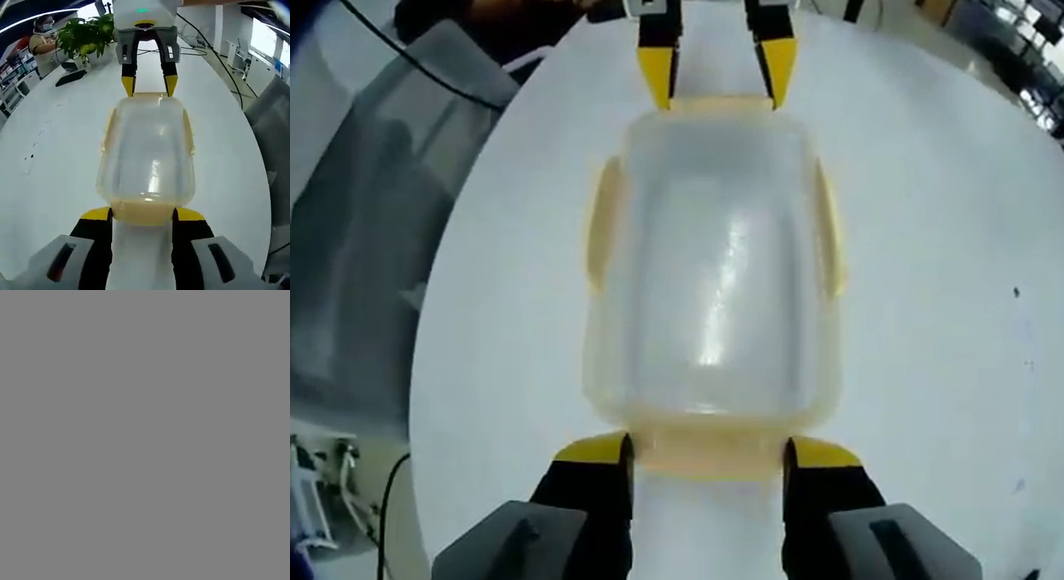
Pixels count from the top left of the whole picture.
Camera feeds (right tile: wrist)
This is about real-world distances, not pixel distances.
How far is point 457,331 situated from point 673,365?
18.4cm

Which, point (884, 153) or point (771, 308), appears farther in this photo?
point (884, 153)

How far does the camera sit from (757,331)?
0.608 feet

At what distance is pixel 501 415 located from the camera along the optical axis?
0.620ft

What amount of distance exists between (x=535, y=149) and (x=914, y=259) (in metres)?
0.35

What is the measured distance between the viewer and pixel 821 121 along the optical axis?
245 mm

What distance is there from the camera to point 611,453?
8.9cm

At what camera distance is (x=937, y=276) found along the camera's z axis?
7.46 inches

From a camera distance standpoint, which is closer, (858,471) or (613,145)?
(858,471)

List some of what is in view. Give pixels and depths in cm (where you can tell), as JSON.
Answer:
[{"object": "container", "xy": [710, 259], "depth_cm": 20.2}, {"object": "grey chair", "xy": [345, 259]}]

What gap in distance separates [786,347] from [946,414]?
0.15 m

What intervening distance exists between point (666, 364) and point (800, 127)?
234 mm

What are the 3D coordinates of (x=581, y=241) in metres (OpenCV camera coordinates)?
(-0.071, -0.036, 0.223)

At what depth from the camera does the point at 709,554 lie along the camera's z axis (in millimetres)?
149

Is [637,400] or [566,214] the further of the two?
[566,214]

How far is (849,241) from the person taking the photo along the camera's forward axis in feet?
0.67

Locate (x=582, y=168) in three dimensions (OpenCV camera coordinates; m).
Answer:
(-0.082, -0.104, 0.246)

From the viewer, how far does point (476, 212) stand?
247mm
